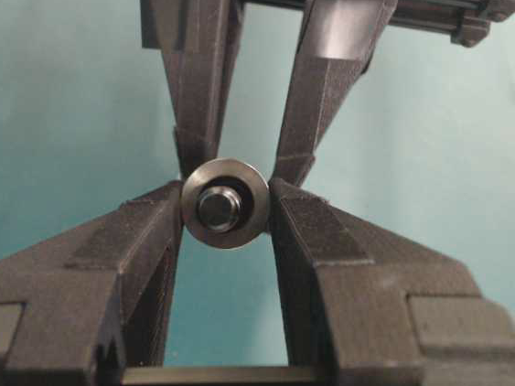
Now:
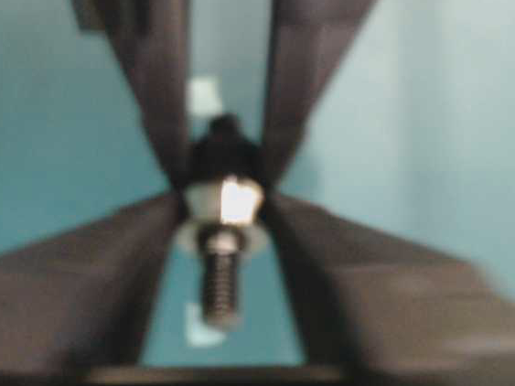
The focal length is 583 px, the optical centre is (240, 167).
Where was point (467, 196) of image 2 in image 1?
hidden
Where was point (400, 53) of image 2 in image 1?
[359, 148]
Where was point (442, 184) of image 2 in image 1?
hidden
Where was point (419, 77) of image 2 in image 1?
[375, 170]
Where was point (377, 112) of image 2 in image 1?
[336, 196]
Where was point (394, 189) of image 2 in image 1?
hidden
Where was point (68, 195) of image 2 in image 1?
[34, 230]
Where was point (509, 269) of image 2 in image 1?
hidden
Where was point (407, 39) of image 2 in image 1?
[366, 137]
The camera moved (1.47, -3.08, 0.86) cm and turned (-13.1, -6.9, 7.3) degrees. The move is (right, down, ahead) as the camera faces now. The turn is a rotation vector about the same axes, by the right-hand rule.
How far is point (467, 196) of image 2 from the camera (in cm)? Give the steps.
Same point in image 1: hidden, so can't triangulate
Depth by eye ≈ 23.2 cm
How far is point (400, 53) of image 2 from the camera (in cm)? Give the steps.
Same point in image 1: (359, 148)
Lens distortion: small
Corrected for the turn = (359, 148) rotated by (13.1, 6.9, -7.3) degrees = (428, -13)
Shift in y = -13 - 53 = -66 px
Pixels from centre = -13 - 167 = -180 px
Depth = (focal length * move down - pixels from centre * move ahead) / shift = (583 * (-3.08) - (-180) * 0.86) / (-66) = (-1795.64 - (-154.8)) / (-66) = -1640.84 / (-66) = 24.9 cm
